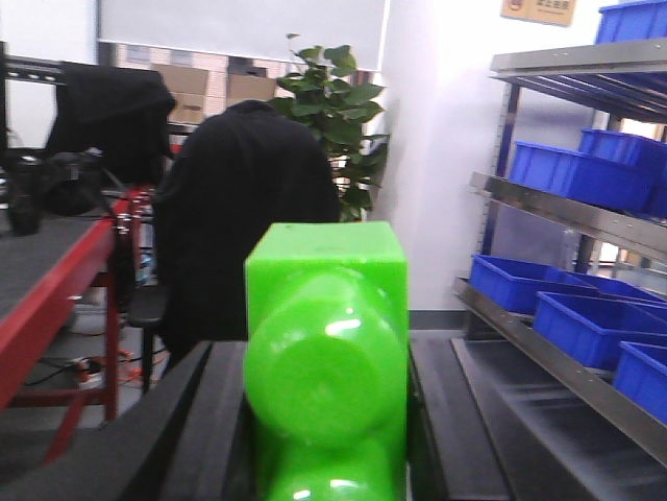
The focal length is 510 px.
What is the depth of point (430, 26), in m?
2.542
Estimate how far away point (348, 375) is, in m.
0.081
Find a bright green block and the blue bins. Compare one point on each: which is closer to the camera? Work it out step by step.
Bright green block: at (325, 314), depth ≈ 8.2 cm
Blue bins: at (521, 283), depth ≈ 219.7 cm
Comparison: 8.2 < 219.7
Answer: bright green block
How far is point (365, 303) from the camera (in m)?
0.086
